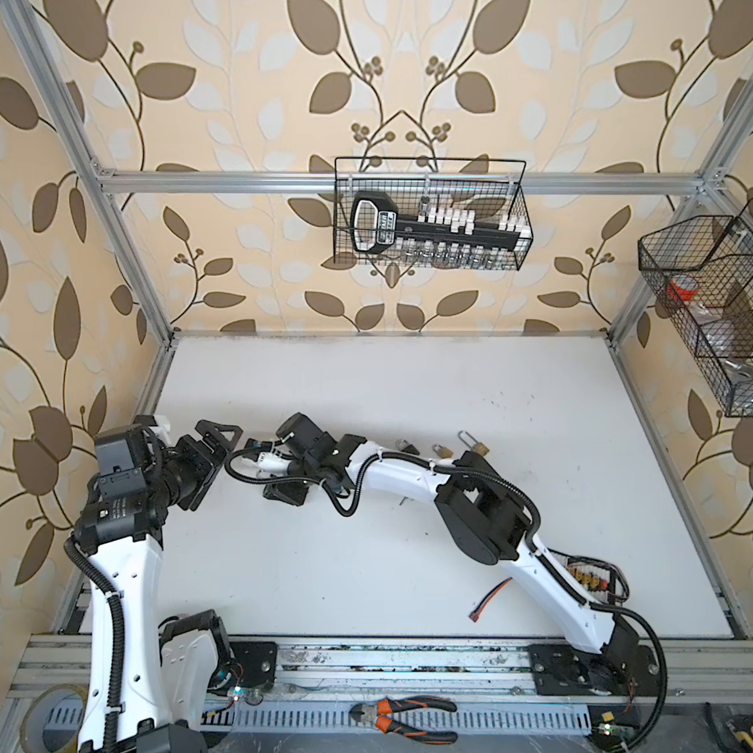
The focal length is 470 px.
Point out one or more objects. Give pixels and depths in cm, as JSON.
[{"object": "socket set black holder", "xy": [447, 230], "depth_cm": 83.9}, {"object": "orange black pliers", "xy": [378, 714], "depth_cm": 70.3}]
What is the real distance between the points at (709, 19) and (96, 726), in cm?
120.7
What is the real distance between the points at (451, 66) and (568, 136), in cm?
25.9
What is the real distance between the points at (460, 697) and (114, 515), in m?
0.586
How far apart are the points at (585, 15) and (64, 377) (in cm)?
107.5
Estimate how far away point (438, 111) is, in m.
0.851
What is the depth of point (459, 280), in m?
1.139
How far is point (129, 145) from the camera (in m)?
0.898
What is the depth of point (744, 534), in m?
0.857
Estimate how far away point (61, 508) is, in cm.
86.4
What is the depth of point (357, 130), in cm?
87.9
